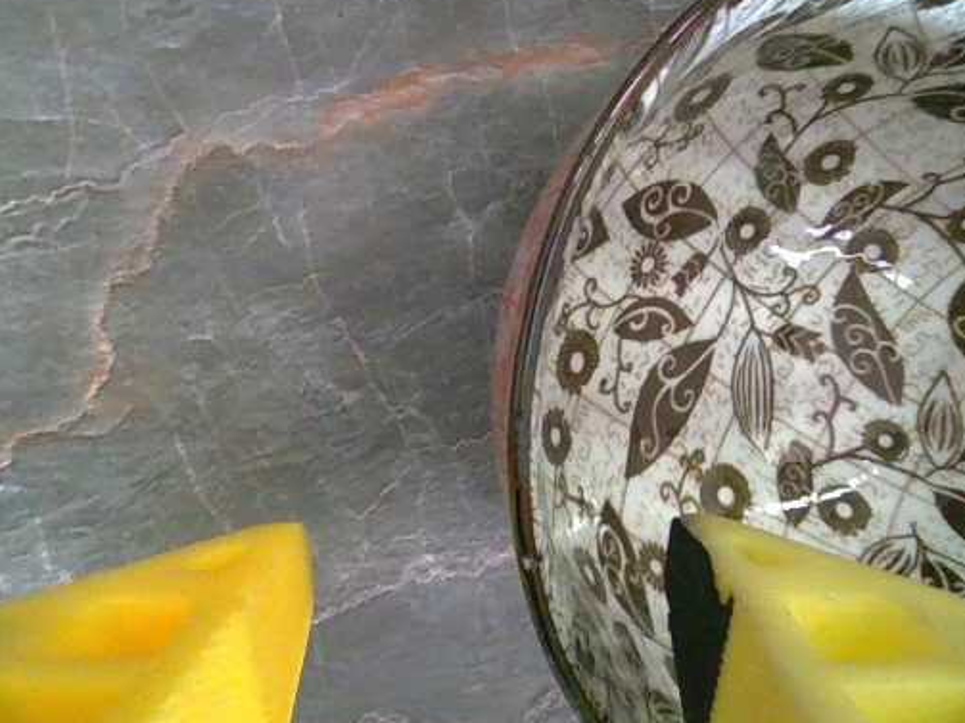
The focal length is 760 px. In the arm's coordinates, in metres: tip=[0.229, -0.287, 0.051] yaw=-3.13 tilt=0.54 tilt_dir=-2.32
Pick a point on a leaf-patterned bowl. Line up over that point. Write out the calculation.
Leaf-patterned bowl: at (833, 300)
Spot straight below the gripper: (487, 559)
Gap right in the image ≈ 0.079 m
Gap up in the image ≈ 0.026 m
Image right, in the arm's axes = (cos(yaw), sin(yaw)) = (cos(-3.13), sin(-3.13)) = (-1.000, -0.012)
Image up, in the arm's axes = (-sin(yaw), cos(yaw)) = (0.012, -1.000)
Move = gap right × image right + gap up × image up = 0.079 × (-1.000, -0.012) + 0.026 × (0.012, -1.000) = (-0.079, -0.027) m
Goal = tip + move = (0.229, -0.287) + (-0.079, -0.027) = (0.150, -0.314) m
Distance to move = √((-0.079)² + (-0.027)²) = 0.083 m
Already lined up (within 0.02 m)? 0.083 ≥ 0.02, so no
